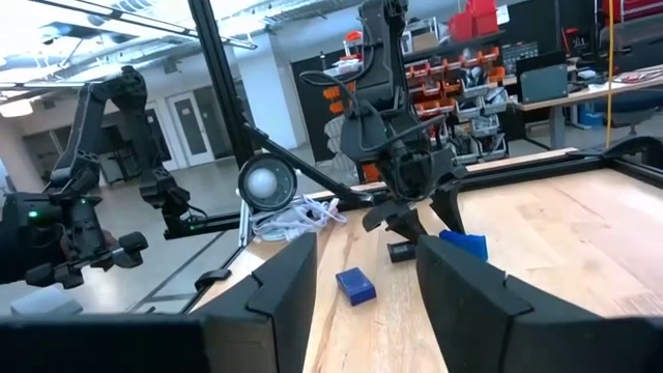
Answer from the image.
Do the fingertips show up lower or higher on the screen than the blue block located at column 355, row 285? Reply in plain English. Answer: In the picture, the fingertips appear higher than the blue block located at column 355, row 285.
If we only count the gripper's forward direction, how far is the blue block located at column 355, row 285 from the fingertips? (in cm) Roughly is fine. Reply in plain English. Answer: The blue block located at column 355, row 285 lies ahead of the gripper tips, along the gripper axis, by 26 centimeters.
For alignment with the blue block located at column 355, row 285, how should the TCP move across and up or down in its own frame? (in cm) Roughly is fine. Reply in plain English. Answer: To center the blue block located at column 355, row 285 on the tool axis, the gripper moves 2 centimeters right and 21 centimeters down.
